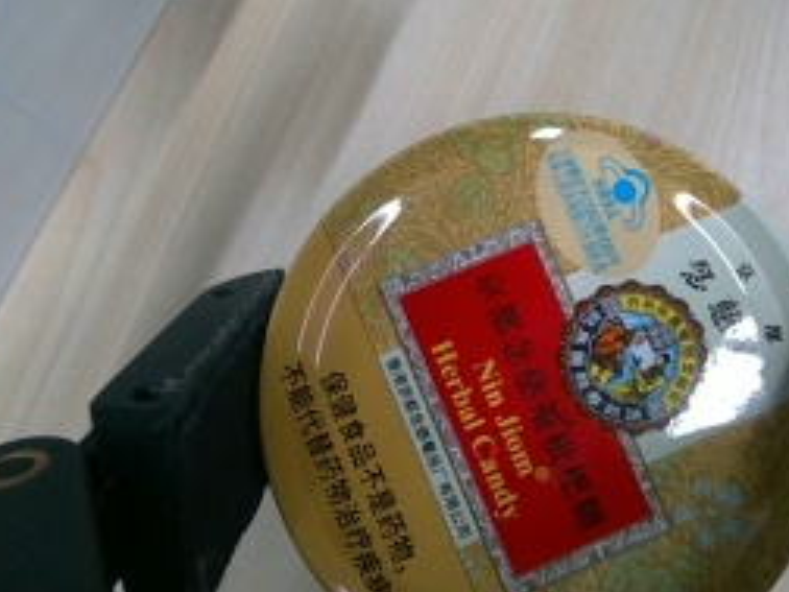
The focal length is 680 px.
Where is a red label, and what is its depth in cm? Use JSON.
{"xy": [549, 462], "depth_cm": 7.7}
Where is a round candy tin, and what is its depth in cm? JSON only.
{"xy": [549, 399], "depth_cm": 7.7}
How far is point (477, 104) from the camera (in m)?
0.181
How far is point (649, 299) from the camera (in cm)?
7.9
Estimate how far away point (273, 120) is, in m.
0.178
